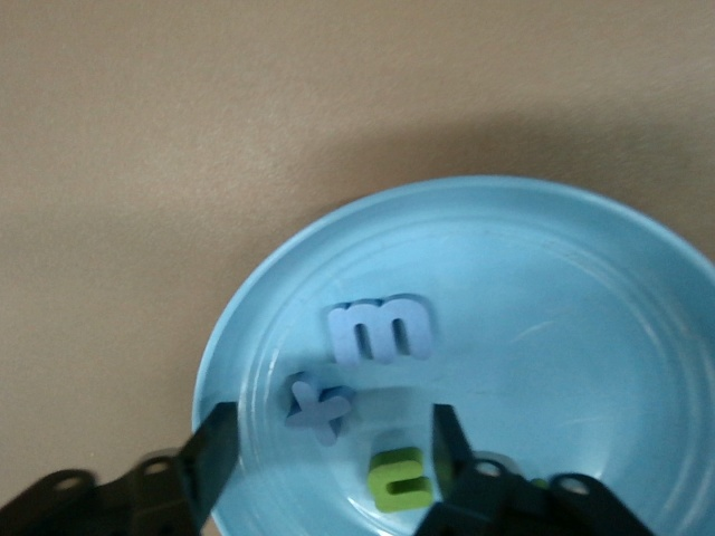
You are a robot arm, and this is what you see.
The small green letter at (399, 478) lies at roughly 6.7 in from the camera.
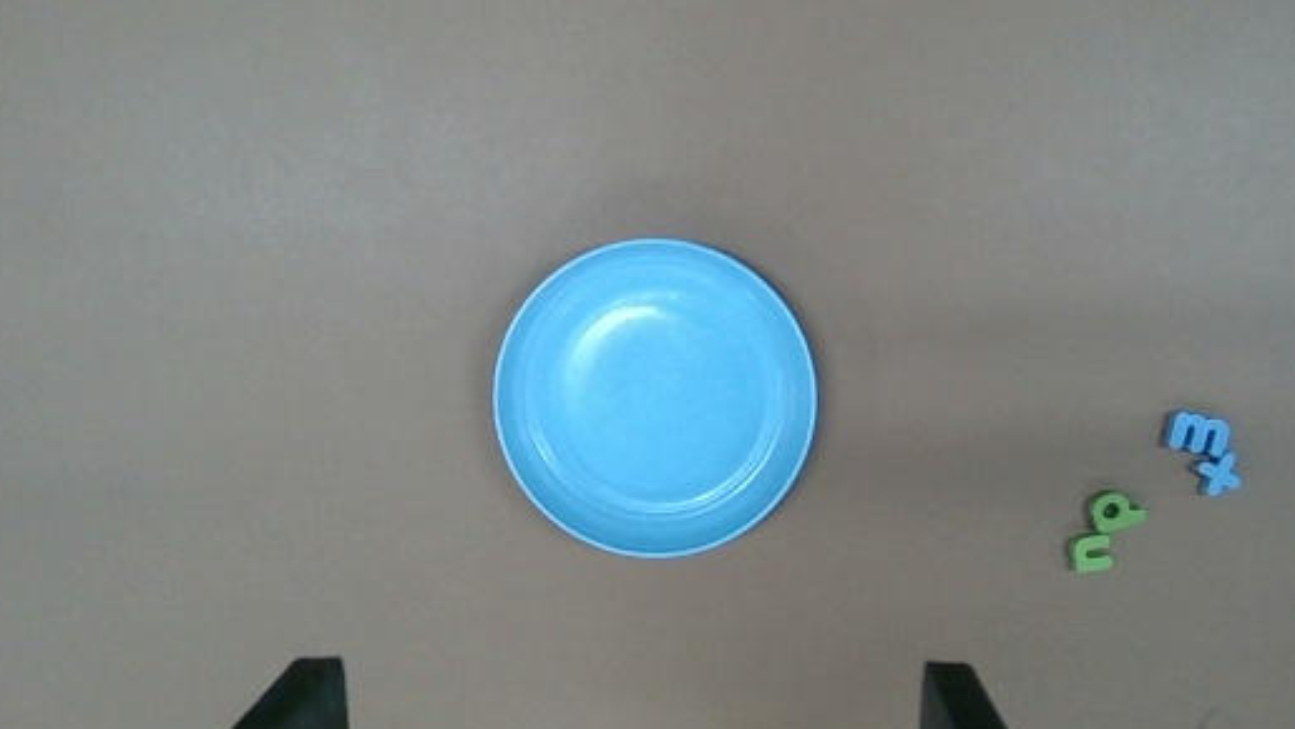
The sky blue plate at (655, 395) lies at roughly 24.5 in from the camera.
